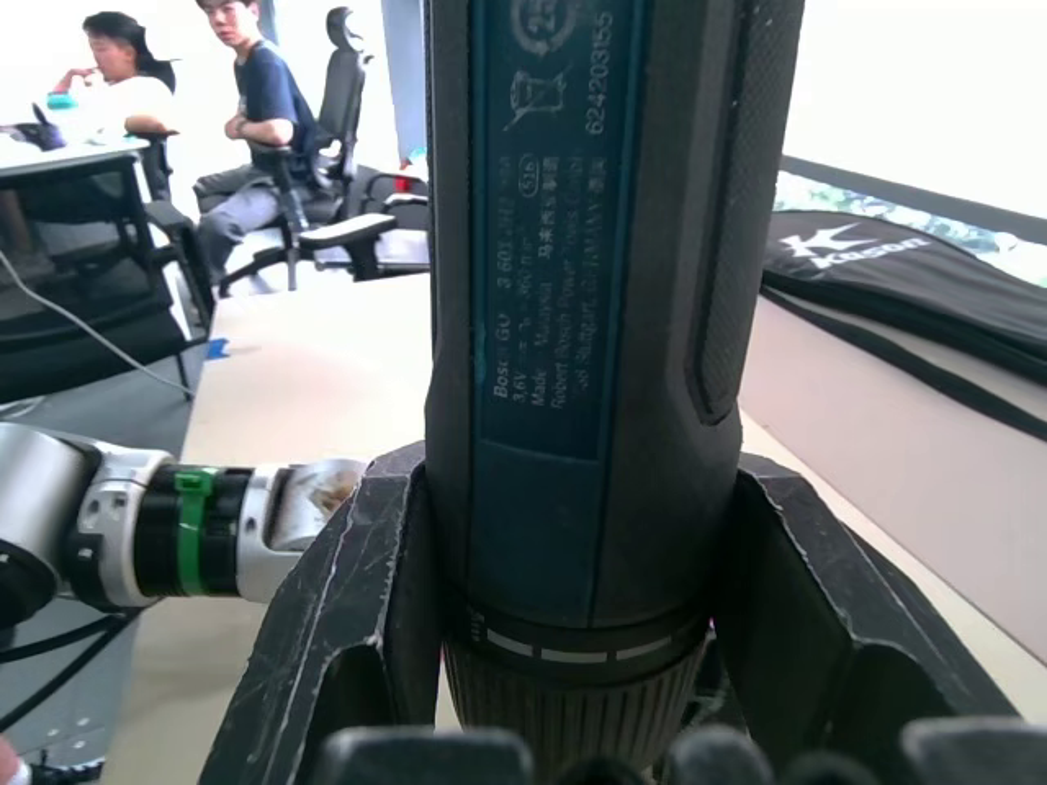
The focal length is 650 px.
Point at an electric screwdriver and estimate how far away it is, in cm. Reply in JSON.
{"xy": [606, 159], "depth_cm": 5.7}
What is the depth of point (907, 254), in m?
0.678
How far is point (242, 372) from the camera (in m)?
0.535
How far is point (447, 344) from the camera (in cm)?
6.7
